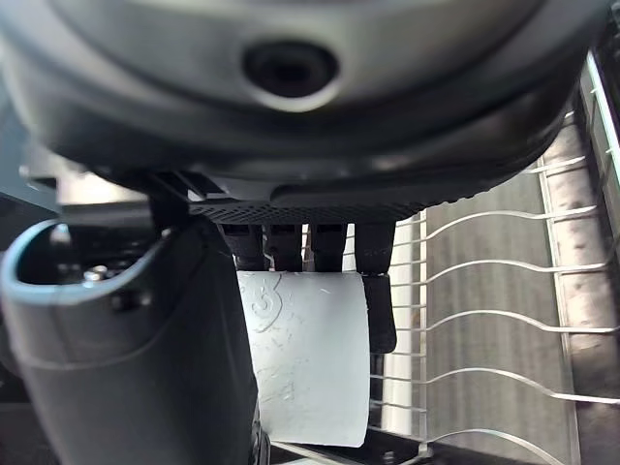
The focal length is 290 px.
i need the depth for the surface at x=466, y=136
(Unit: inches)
roughly 2.0 inches
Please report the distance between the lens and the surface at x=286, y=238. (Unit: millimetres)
roughly 123 millimetres
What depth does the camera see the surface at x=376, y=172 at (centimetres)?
roughly 6.2 centimetres
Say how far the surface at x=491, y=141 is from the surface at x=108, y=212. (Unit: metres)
roughly 0.072 metres
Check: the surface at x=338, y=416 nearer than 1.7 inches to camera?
no
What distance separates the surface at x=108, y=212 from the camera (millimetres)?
roughly 54 millimetres
